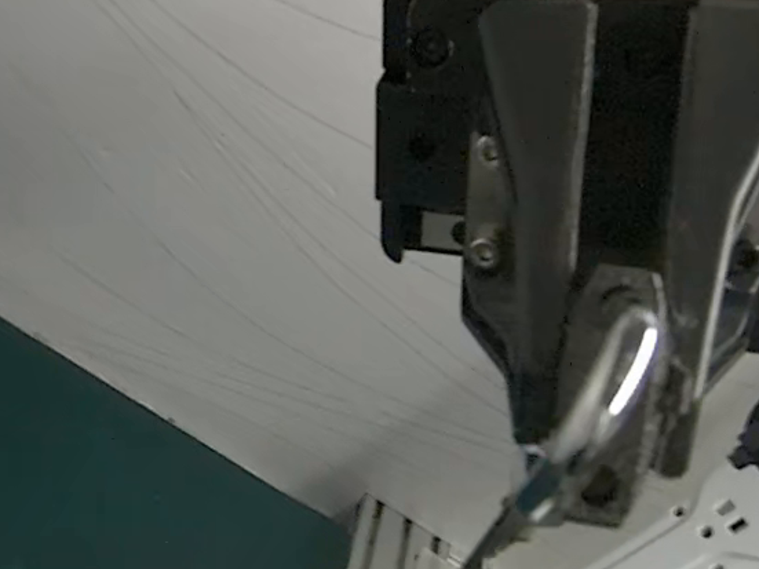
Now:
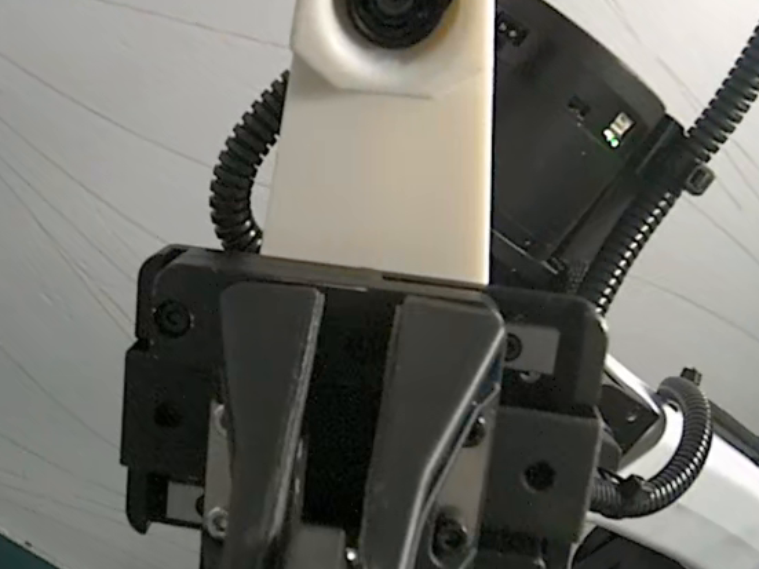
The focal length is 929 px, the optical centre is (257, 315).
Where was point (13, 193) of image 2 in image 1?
[152, 67]
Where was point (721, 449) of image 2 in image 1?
moved
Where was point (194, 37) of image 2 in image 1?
out of view
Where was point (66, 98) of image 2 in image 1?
out of view
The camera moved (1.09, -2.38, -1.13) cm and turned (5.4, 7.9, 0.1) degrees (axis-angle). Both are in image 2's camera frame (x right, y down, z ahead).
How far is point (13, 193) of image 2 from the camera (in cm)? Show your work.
Same point in image 1: (152, 67)
Lens distortion: small, but non-square pixels can throw off triangulation
Depth ≈ 75.0 cm
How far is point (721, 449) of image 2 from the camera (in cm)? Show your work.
Same point in image 1: it moved, so can't triangulate
Depth ≈ 44.6 cm
